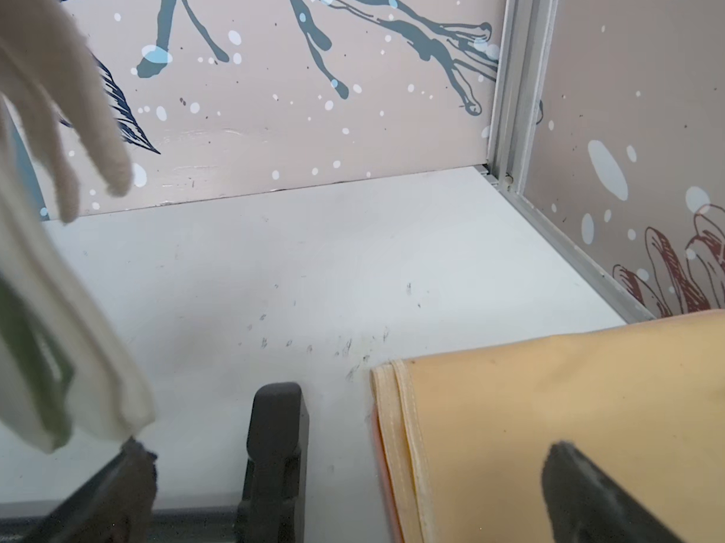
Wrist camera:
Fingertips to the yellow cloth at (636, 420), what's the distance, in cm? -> Measured at the fingertips, my distance to the yellow cloth at (636, 420) is 18.9 centimeters.
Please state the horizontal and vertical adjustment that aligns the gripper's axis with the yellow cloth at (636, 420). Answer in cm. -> Aligning the claw with the yellow cloth at (636, 420) in the gripper's frame takes 14.8 centimeters right and 8.5 centimeters down.
